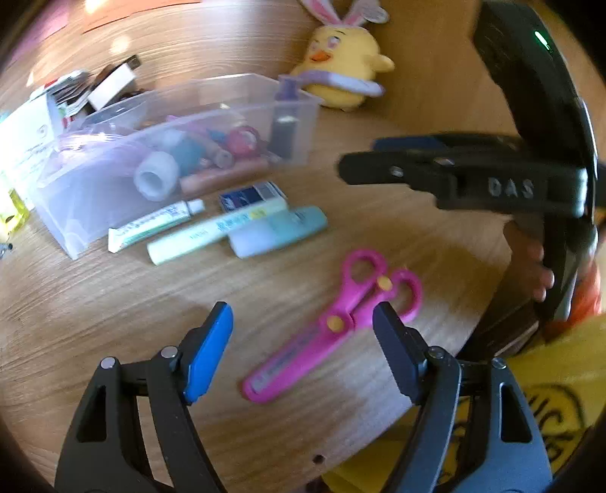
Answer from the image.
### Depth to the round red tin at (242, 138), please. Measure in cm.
Around 17.0 cm.

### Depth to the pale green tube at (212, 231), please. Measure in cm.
Around 14.8 cm.

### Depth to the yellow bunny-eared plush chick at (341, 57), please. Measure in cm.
Around 28.2 cm.

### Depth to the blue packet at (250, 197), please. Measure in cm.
Around 18.2 cm.

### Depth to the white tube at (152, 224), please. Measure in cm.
Around 14.7 cm.

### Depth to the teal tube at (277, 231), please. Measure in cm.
Around 15.6 cm.

